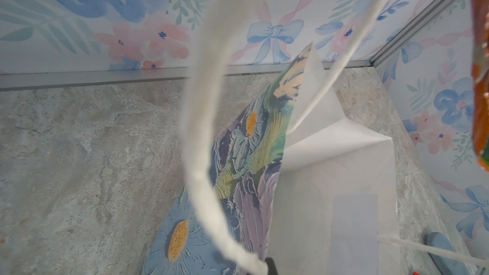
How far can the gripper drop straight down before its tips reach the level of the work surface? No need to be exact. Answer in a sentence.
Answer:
I'd estimate 26 centimetres.
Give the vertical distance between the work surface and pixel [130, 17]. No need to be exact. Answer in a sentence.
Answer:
Its height is 8 centimetres.
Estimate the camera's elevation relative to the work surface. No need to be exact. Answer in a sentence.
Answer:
It's 36 centimetres up.
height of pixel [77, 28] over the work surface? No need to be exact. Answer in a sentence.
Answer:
Its height is 6 centimetres.
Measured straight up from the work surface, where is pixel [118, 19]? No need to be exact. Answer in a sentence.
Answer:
It's 8 centimetres up.
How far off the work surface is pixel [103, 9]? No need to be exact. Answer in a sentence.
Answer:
It's 9 centimetres up.
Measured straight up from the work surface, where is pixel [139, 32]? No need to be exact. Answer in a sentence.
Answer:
It's 6 centimetres up.
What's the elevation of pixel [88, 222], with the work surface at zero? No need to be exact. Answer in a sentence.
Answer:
Its height is 0 centimetres.
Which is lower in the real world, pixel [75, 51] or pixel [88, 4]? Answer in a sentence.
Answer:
It's pixel [75, 51].
